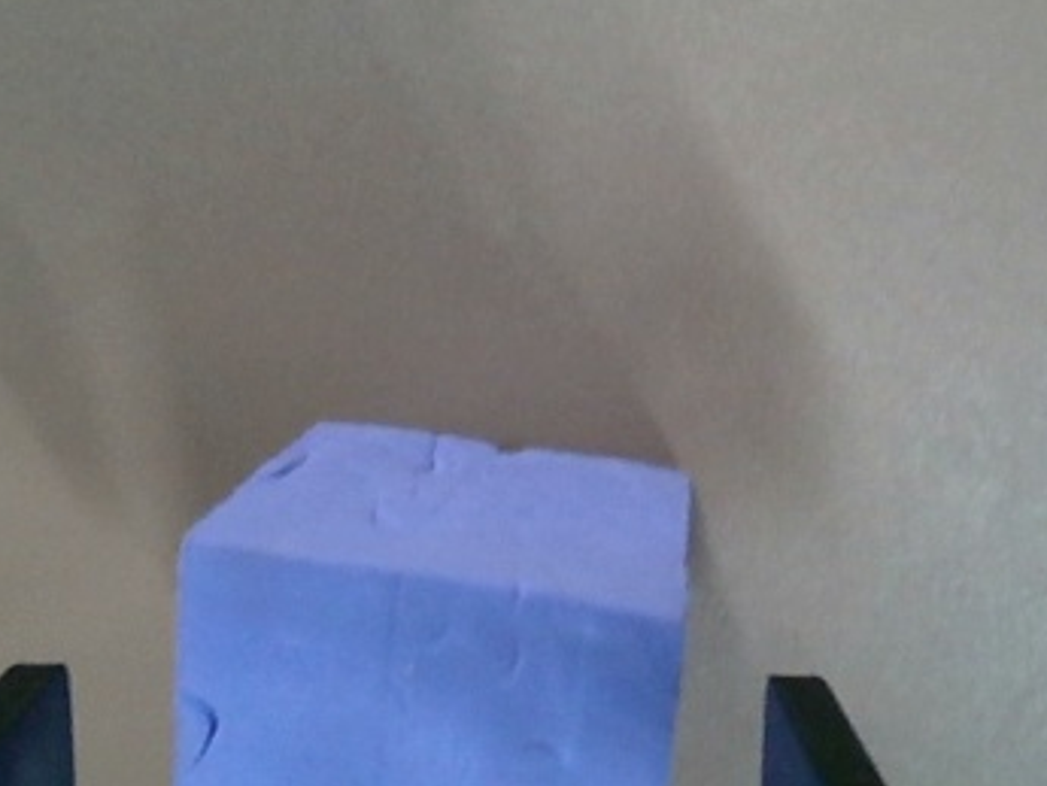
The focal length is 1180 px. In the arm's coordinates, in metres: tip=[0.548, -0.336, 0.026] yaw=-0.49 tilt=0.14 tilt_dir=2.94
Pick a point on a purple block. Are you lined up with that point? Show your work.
Purple block: at (432, 714)
Where the gripper would land: (421, 733)
Gap right in the image ≈ 0.008 m
Gap up in the image ≈ 0.018 m
Image right, in the arm's axes = (cos(yaw), sin(yaw)) = (cos(-0.49), sin(-0.49)) = (0.882, -0.471)
Image up, in the arm's axes = (-sin(yaw), cos(yaw)) = (0.471, 0.882)
Move = gap right × image right + gap up × image up = 0.008 × (0.882, -0.471) + 0.018 × (0.471, 0.882) = (0.016, 0.012) m
Goal = tip + move = (0.548, -0.336) + (0.016, 0.012) = (0.564, -0.324) m
Length of the move = √(0.016² + 0.012²) = 0.02000 m
Lined up (within 0.02 m)? 0.02000 ≥ 0.02, so no
